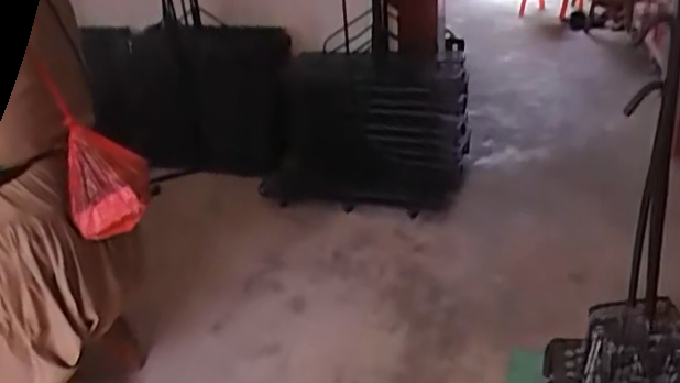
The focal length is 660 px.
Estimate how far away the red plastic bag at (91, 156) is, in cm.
122.1
